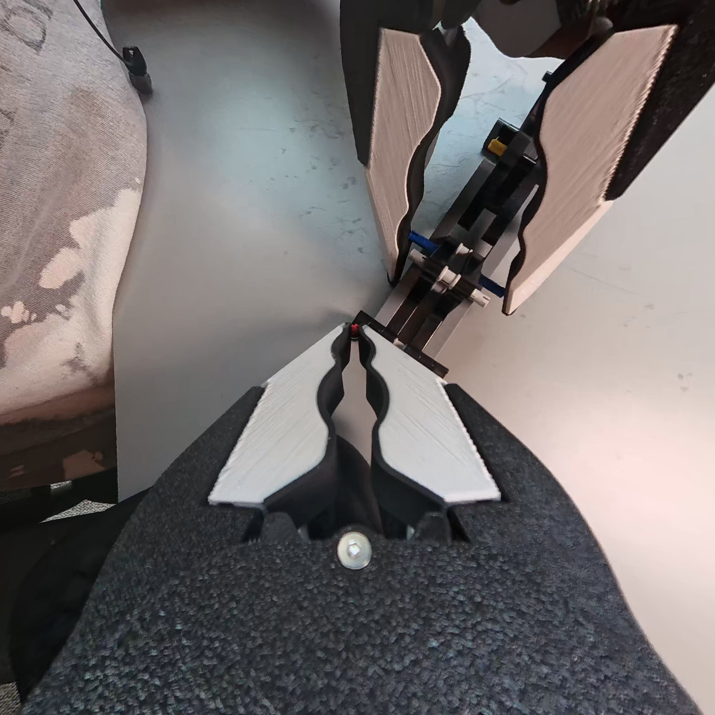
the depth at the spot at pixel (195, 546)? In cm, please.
5.6cm
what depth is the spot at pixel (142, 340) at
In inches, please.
6.9in
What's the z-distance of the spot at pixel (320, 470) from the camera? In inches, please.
2.7in
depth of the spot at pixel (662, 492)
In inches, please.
6.3in
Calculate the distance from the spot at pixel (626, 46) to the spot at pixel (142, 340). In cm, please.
22.9cm
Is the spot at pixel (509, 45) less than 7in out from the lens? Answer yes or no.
yes
